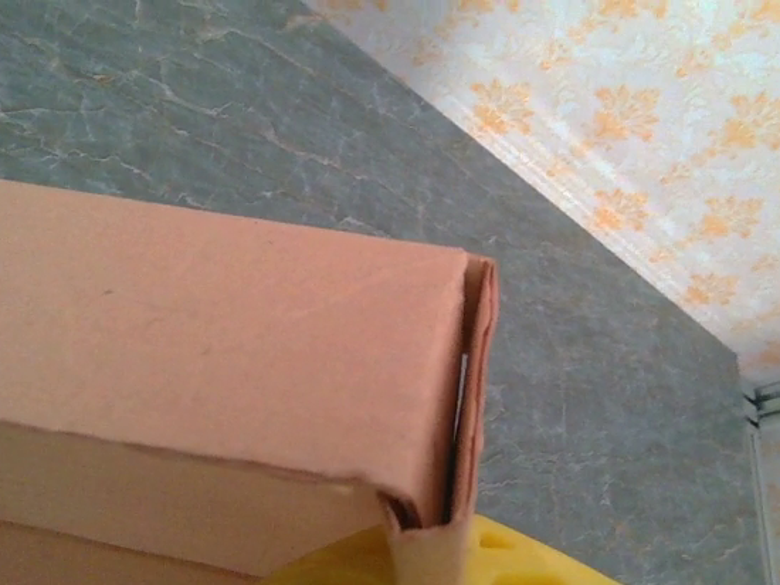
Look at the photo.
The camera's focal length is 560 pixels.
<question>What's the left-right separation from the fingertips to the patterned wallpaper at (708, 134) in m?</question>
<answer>0.206 meters right.</answer>
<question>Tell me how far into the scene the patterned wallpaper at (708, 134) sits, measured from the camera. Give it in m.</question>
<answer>0.421 meters.</answer>
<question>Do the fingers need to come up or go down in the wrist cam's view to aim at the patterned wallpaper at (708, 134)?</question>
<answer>Up.</answer>
